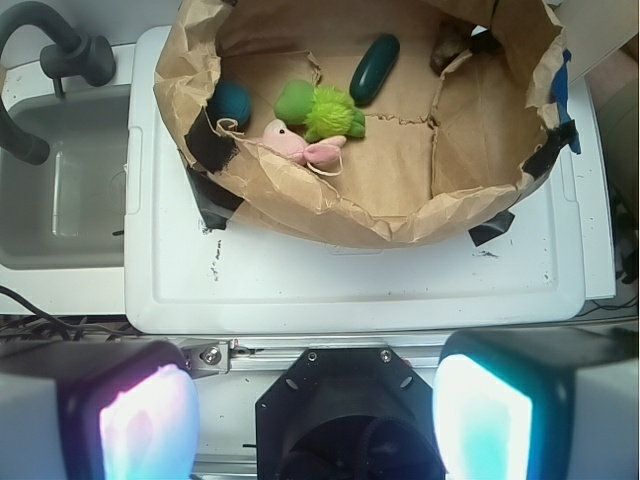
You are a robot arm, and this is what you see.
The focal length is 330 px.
more remote of the surface at <51, 24> and the crumpled brown paper bag at <331, 214>: The surface at <51, 24>
teal ball pixel: <230, 101>
the dark curved faucet z-depth: 280 millimeters
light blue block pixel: Not visible
